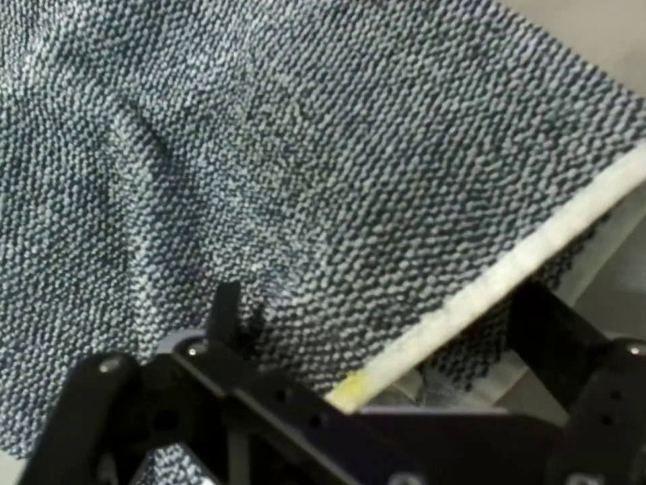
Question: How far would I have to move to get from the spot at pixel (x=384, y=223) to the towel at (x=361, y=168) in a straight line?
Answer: about 1.9 centimetres

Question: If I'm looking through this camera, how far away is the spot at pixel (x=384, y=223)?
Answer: about 14.8 centimetres

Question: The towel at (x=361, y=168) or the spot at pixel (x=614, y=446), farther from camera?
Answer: the towel at (x=361, y=168)

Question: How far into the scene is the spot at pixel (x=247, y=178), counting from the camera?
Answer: about 16.8 centimetres

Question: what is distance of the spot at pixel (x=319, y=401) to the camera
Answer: about 9.0 centimetres

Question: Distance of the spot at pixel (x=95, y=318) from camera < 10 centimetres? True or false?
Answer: false

